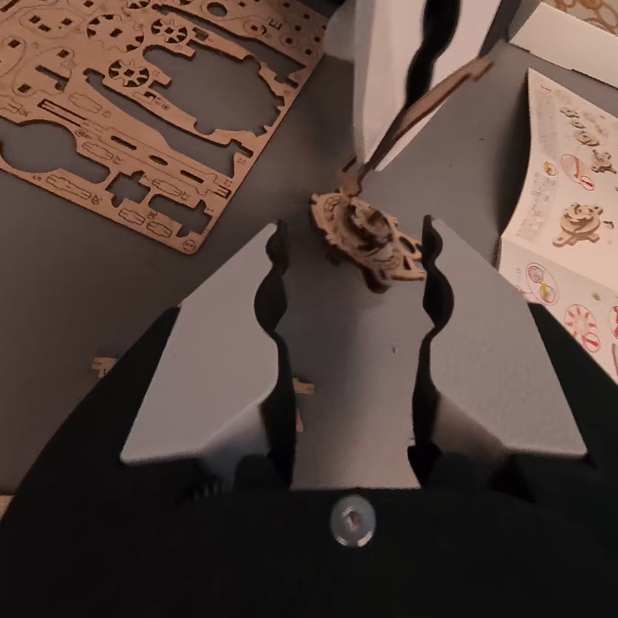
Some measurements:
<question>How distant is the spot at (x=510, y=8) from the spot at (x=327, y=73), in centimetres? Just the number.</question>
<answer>9.7</answer>
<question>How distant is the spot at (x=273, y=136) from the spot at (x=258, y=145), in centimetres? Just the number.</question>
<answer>1.2</answer>
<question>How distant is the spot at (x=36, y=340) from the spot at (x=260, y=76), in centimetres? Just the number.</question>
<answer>15.3</answer>
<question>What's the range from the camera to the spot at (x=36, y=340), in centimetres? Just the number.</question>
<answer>15.1</answer>
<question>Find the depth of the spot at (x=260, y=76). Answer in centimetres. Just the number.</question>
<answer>18.9</answer>
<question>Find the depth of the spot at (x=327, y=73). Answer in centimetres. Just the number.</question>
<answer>20.0</answer>
